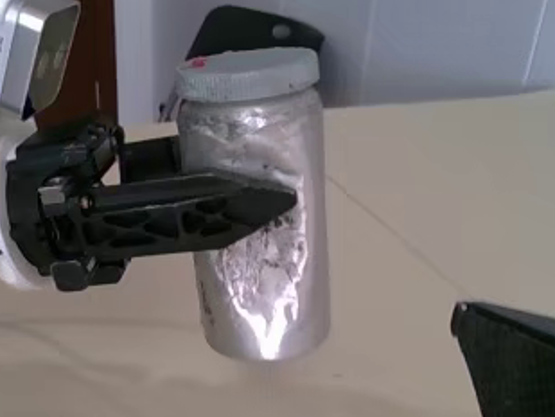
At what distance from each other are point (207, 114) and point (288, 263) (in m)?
0.064

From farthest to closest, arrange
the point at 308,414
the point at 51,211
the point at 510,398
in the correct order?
the point at 308,414 > the point at 51,211 > the point at 510,398

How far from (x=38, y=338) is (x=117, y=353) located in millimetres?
49

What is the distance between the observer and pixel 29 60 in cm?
23.4

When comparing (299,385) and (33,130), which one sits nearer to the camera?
(33,130)

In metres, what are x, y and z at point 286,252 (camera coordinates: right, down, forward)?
(0.003, 0.017, 0.271)

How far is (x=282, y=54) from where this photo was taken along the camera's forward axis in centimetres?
26.7

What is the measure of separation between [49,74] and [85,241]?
6.3cm

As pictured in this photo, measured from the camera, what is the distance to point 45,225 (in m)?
0.248

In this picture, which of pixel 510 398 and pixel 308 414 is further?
pixel 308 414

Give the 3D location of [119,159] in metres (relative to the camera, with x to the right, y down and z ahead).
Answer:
(-0.066, -0.021, 0.288)

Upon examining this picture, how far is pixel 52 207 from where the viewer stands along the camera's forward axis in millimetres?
243

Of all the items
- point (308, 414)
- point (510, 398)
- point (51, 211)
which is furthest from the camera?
point (308, 414)

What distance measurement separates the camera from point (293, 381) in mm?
381

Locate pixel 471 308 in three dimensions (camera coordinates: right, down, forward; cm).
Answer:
(2.8, 1.5, 10.6)

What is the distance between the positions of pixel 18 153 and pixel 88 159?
0.026 meters

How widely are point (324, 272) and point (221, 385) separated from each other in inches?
4.70

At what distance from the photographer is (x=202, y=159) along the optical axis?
0.263 metres

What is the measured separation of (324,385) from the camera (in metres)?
0.380

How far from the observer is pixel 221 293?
0.281 metres

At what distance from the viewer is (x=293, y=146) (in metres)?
0.260

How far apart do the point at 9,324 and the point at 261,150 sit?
0.751ft
